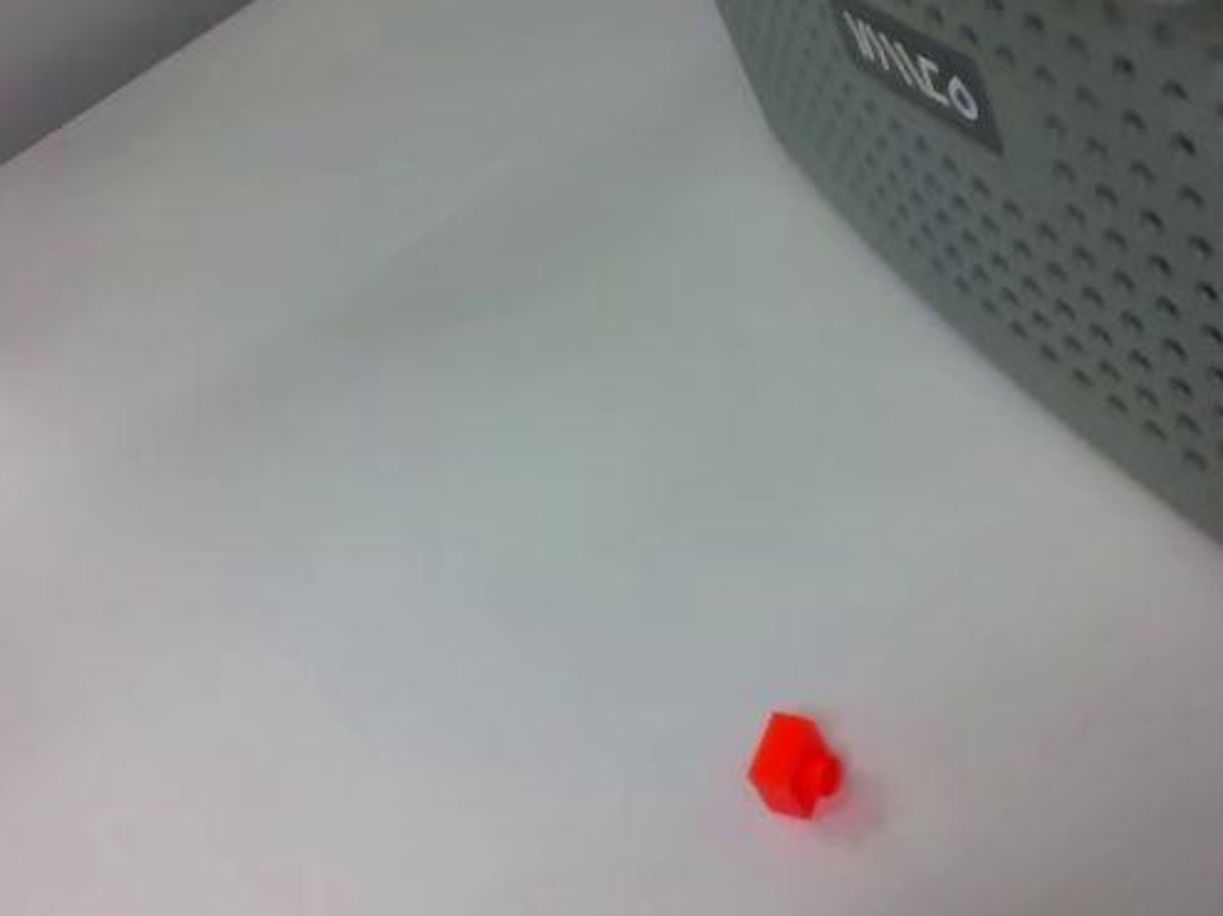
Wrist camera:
Width of the block at (795, 763) please. Tell me briefly.
To grasp the block at (795, 763), the gripper must open about 0.018 meters.
